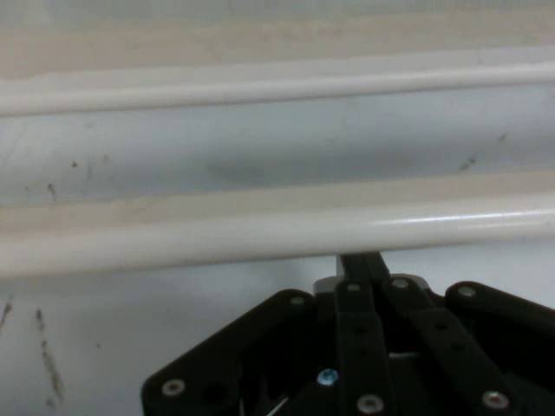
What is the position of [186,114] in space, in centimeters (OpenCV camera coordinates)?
(-4.8, -4.8, 27.4)

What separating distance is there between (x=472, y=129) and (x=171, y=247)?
0.193 metres

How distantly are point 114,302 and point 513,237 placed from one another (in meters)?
0.174

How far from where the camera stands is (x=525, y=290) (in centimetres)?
24.3

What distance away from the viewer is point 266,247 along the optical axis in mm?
137

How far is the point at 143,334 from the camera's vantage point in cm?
23.6

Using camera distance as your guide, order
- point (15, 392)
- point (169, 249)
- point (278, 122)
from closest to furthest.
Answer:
point (169, 249)
point (15, 392)
point (278, 122)

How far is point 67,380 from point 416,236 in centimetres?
17.1

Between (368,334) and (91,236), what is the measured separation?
7.3cm

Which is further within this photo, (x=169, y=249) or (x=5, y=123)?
(x=5, y=123)

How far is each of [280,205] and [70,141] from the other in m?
0.172

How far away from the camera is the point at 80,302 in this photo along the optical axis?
0.791 ft

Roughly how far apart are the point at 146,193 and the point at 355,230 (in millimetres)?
150

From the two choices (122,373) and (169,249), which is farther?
(122,373)

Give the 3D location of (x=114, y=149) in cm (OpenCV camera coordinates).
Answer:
(-8.3, -2.9, 26.8)

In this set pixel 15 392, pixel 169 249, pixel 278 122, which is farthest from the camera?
pixel 278 122

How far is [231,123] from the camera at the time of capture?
0.273m

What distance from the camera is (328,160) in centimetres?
26.5

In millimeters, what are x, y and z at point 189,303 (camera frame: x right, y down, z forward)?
(-41, 44, 241)

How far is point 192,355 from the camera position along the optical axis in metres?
0.117

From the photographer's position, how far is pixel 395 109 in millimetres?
275

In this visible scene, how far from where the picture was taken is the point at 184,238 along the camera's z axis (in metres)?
0.135

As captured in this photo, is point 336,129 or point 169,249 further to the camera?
point 336,129
